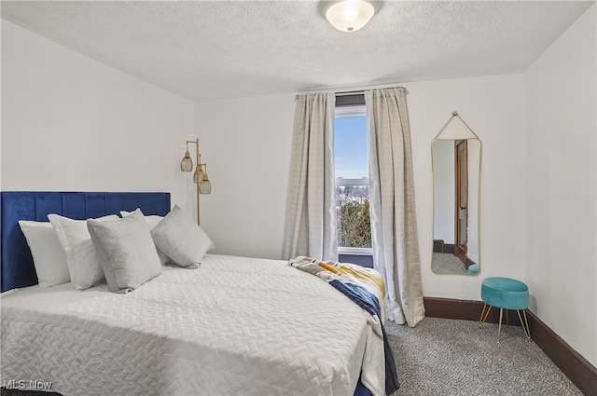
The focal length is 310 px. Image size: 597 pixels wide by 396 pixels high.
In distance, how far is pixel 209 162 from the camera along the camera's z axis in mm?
3930

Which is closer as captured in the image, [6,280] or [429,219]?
[6,280]

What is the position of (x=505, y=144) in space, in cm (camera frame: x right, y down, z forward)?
(200, -51, 304)

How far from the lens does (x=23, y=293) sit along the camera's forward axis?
1.97 meters

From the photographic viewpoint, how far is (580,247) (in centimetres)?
207

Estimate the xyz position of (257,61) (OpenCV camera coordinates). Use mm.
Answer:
(-355, -1193, 2744)

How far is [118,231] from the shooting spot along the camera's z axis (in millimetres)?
2105

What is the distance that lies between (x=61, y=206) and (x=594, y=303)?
369 centimetres

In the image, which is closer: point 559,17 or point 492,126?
point 559,17

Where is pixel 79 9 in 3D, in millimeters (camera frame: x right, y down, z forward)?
(-1365, -1176, 1955)

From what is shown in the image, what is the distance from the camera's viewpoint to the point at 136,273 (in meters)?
2.11

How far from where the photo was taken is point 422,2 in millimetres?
1864

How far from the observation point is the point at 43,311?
1.75 m

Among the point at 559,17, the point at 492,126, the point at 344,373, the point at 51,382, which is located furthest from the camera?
the point at 492,126

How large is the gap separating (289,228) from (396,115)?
5.42 feet

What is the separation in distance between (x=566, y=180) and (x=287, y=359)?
7.61 ft

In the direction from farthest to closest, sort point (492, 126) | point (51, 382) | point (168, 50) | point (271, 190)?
1. point (271, 190)
2. point (492, 126)
3. point (168, 50)
4. point (51, 382)

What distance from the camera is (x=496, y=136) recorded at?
3.06 m

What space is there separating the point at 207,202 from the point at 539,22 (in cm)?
355

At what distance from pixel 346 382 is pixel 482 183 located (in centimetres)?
264

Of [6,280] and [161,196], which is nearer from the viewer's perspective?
[6,280]

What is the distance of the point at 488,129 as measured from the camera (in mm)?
3080

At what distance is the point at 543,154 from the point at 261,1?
2507 millimetres
